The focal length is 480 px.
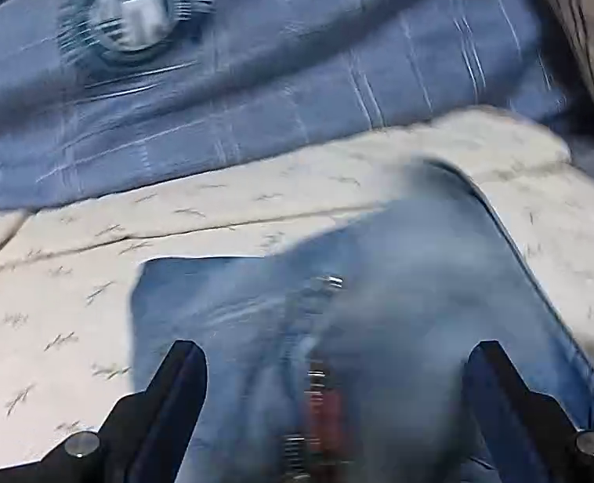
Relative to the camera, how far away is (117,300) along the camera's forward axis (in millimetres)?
326

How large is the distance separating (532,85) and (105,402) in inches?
24.01

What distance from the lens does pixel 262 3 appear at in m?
0.447

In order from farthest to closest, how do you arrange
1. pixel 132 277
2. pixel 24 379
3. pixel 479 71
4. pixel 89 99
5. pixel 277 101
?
pixel 479 71 → pixel 277 101 → pixel 89 99 → pixel 132 277 → pixel 24 379

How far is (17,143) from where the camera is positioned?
1.307 ft

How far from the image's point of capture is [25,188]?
0.397 m

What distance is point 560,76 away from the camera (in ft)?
1.872

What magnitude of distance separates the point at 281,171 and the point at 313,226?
80 millimetres

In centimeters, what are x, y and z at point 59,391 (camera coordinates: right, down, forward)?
(-14.9, 9.4, 26.5)

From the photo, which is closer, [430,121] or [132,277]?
[132,277]

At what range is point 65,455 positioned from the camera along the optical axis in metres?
0.071

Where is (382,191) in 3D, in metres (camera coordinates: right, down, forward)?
(0.074, -0.044, 0.417)

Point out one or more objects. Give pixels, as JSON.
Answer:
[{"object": "jeans", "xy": [375, 415]}]

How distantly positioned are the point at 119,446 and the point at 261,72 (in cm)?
42.4

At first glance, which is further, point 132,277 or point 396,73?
point 396,73

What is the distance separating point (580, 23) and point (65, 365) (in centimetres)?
62.0

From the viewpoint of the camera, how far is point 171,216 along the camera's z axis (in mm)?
393

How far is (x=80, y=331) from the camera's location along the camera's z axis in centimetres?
30.3
